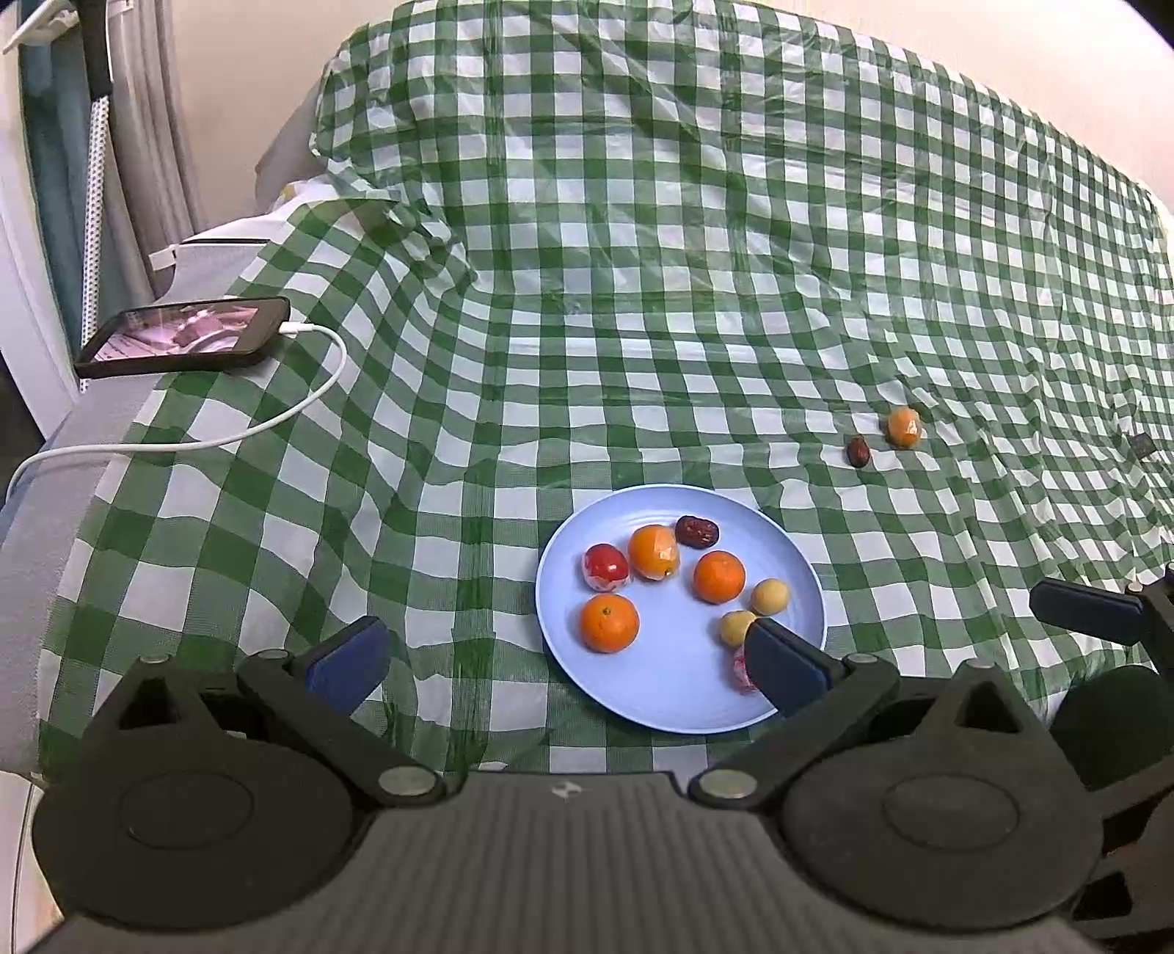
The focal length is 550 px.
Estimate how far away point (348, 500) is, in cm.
32.2
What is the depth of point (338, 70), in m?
0.505
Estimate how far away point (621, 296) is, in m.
0.635
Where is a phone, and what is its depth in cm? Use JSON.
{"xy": [230, 332], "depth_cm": 29.4}
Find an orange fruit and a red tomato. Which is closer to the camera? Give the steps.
Orange fruit: pixel (609, 624), depth ≈ 32.7 cm
Red tomato: pixel (605, 568), depth ≈ 36.3 cm
Depths: 32.7 < 36.3
Answer: orange fruit
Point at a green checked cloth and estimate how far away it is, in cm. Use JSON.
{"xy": [613, 246], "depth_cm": 62.0}
